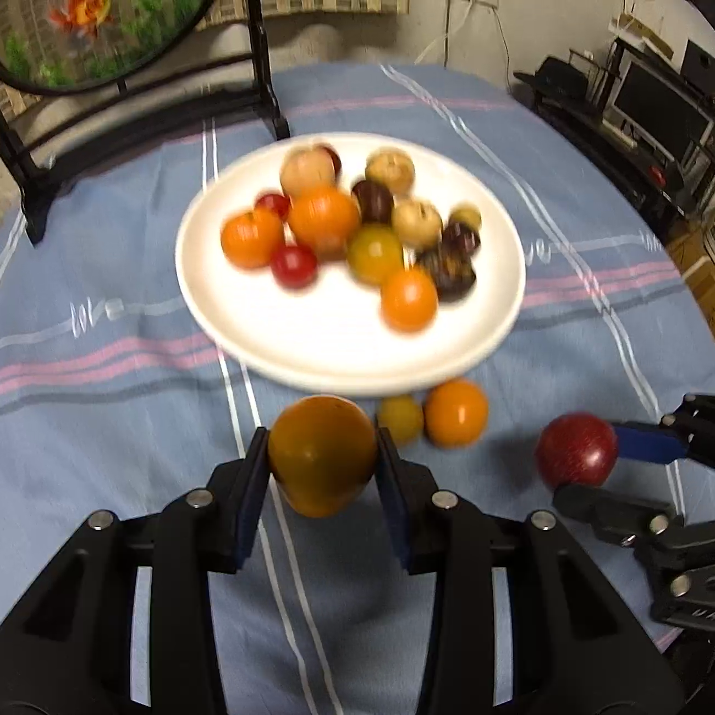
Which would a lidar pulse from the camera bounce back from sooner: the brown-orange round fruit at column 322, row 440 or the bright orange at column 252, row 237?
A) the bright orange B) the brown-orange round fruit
B)

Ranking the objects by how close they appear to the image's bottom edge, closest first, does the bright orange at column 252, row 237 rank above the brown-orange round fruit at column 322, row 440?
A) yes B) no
B)

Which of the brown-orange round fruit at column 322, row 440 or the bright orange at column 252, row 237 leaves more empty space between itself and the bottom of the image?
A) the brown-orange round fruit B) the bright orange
B)

